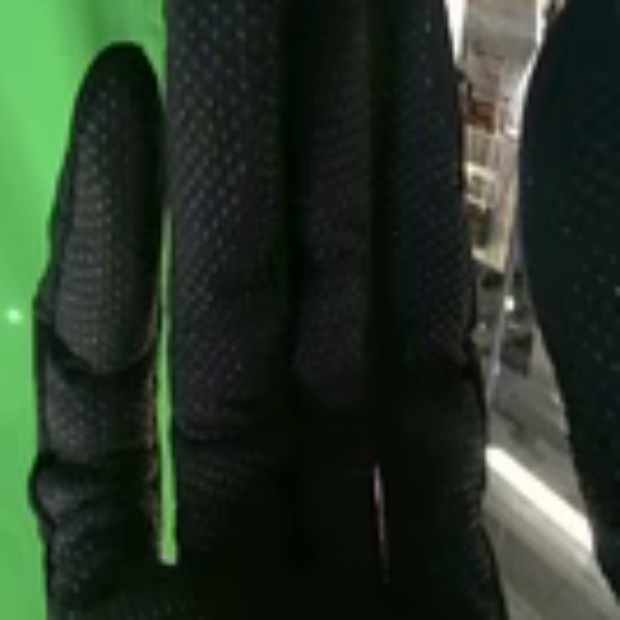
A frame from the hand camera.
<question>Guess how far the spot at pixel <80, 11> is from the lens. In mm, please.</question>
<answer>Roughly 966 millimeters.</answer>
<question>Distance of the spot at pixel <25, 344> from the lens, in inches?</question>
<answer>Roughly 38.6 inches.</answer>
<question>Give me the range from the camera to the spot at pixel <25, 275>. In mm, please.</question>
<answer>Roughly 967 millimeters.</answer>
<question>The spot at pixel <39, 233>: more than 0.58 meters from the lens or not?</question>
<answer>Yes.</answer>
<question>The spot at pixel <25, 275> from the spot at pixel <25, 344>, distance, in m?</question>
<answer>Roughly 0.077 meters.</answer>
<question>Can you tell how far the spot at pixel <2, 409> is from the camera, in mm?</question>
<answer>Roughly 968 millimeters.</answer>
